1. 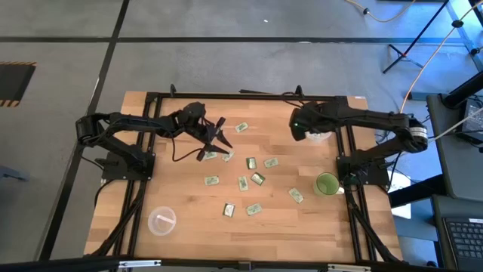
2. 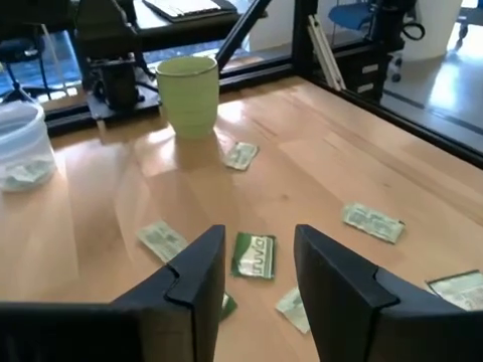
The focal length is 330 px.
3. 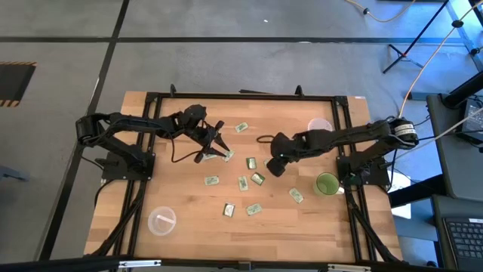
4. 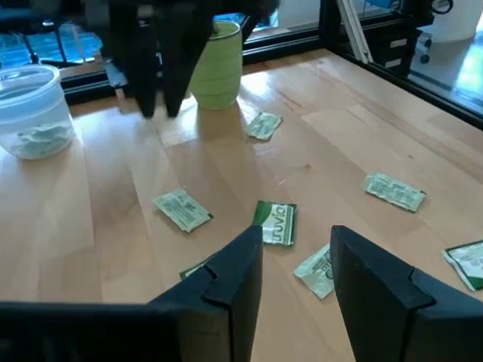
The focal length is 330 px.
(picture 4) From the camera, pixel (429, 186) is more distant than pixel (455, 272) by 0.078m.
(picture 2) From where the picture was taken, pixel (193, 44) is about 0.847m away.
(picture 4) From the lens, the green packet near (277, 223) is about 0.309m away.
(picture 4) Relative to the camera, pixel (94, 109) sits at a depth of 0.514m.
